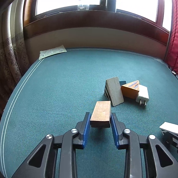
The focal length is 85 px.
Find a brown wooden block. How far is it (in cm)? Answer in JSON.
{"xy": [101, 112], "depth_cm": 12.2}
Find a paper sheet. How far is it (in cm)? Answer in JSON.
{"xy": [52, 51], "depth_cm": 34.3}
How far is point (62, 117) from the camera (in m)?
0.145
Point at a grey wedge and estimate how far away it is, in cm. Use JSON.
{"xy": [114, 93], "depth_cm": 17.2}
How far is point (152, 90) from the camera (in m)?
0.223
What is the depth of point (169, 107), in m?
0.179
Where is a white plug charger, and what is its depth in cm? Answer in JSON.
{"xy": [142, 95], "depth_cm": 17.3}
